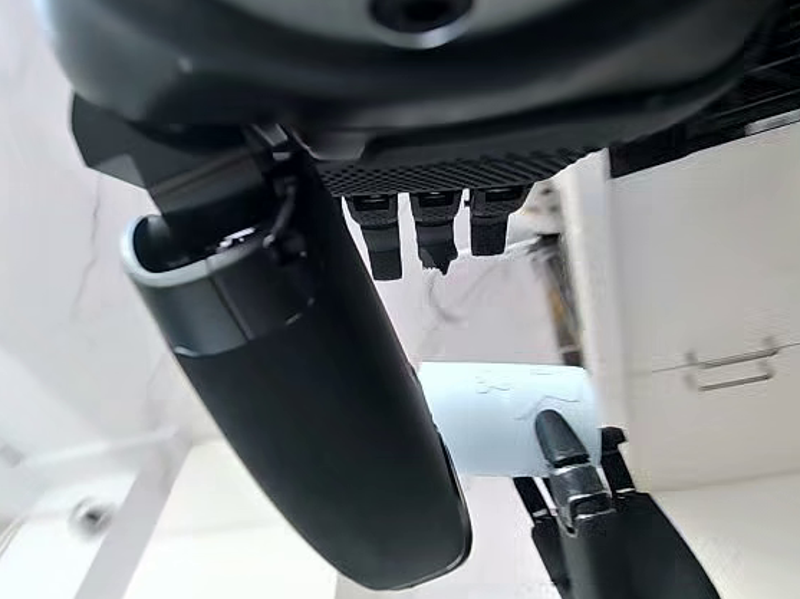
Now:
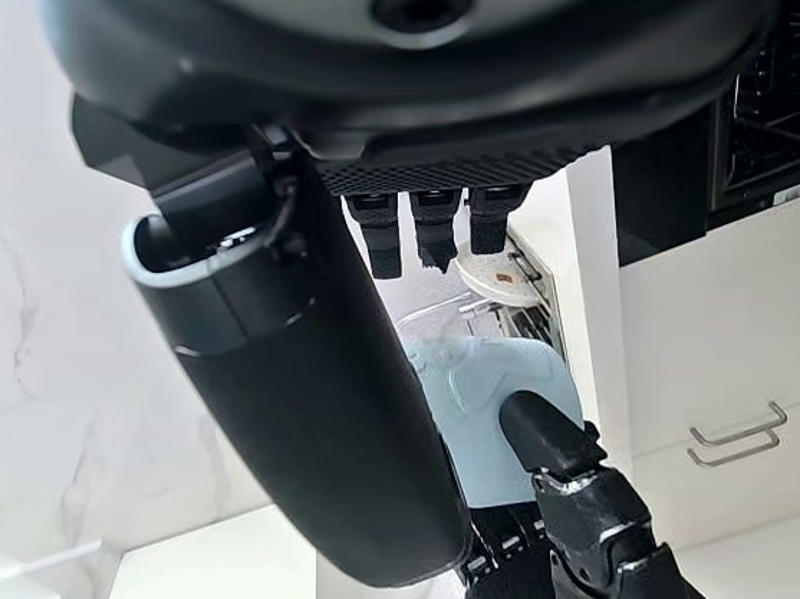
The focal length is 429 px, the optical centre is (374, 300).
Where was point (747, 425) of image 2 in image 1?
[740, 352]
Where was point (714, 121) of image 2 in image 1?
hidden
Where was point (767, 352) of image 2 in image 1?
[755, 280]
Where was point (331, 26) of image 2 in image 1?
on the gripper
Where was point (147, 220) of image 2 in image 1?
on the gripper
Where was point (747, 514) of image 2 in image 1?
[747, 460]
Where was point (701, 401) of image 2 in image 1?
[692, 323]
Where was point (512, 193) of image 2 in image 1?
on the gripper
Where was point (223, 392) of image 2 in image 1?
on the gripper
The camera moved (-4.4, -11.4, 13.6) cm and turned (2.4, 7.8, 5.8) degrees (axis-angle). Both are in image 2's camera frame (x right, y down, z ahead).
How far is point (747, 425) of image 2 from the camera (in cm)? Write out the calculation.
Same point in image 1: (740, 352)
Lens distortion: small
Without the rotation = (740, 352) rotated by (-2.4, -7.8, -5.8) degrees = (654, 333)
Parallax in x = 654 − 747 = -93 px
Pixels from centre = 654 − 374 = 280 px
Depth = (focal length × move right − pixels from centre × move ahead) ÷ parallax = (429 × (-4.4) − 280 × 13.6) ÷ (-93) = (-1887.6 − 3808) ÷ (-93) = -5695.6 ÷ (-93) = 61.2 cm
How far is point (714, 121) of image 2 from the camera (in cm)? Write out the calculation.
Same point in image 1: hidden, so can't triangulate
Depth ≈ 35.0 cm
